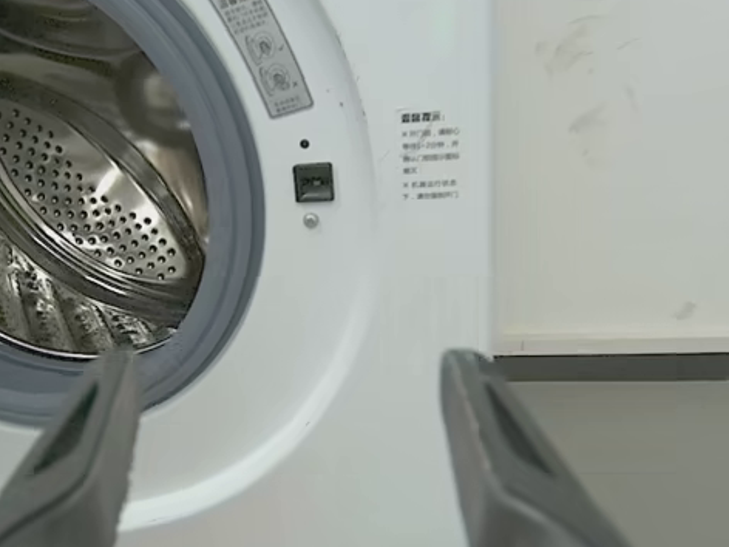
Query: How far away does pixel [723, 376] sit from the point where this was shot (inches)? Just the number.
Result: 43.2
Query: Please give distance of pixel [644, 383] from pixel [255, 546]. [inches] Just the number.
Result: 29.5
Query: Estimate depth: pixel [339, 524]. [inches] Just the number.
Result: 20.2
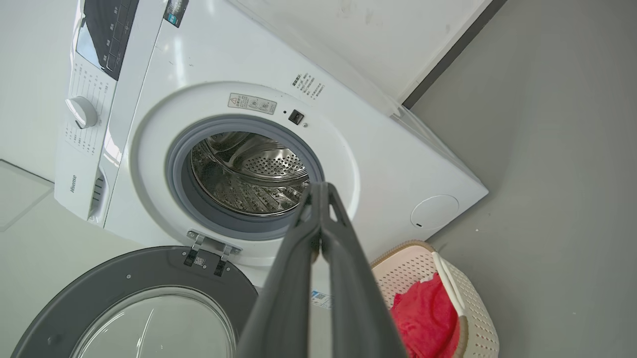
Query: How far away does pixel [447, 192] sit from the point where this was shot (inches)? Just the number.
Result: 21.4
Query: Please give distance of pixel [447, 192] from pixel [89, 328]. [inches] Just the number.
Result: 30.4
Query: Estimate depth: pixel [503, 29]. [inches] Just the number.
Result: 30.6
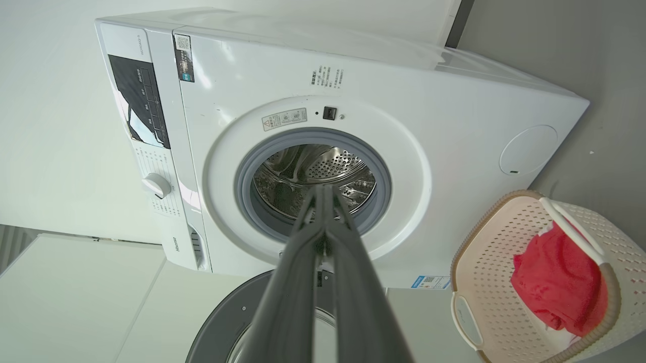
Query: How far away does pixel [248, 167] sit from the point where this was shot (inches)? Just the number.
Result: 19.8
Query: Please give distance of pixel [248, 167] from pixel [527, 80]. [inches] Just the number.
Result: 22.7
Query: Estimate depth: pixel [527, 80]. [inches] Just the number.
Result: 18.4
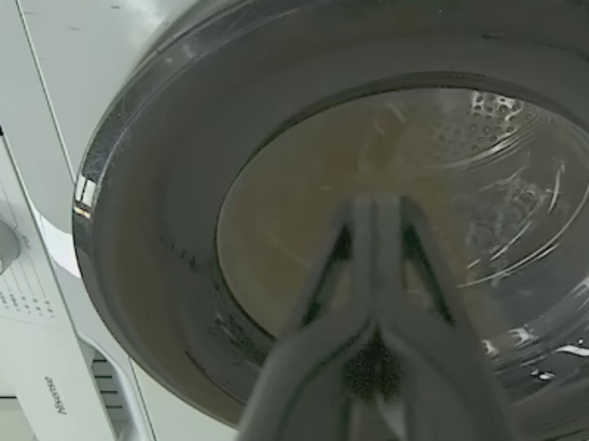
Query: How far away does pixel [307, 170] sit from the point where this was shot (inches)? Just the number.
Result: 20.4
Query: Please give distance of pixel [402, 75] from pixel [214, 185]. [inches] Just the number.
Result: 5.7
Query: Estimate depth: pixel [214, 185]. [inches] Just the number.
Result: 18.8
